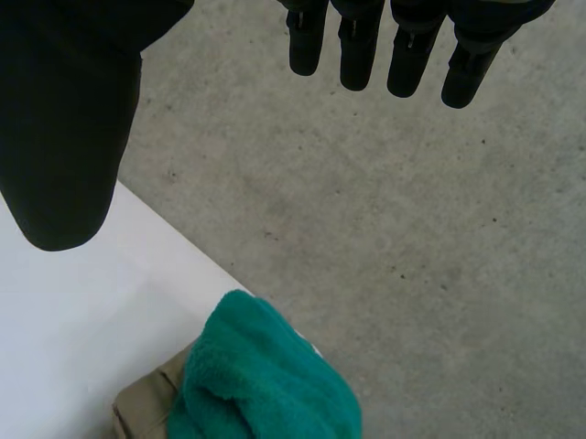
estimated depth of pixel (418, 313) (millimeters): 651
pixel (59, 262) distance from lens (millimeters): 401
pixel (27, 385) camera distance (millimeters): 279
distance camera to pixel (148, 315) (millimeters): 434
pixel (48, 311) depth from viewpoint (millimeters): 343
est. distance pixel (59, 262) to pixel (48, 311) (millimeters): 75
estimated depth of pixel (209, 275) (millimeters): 616
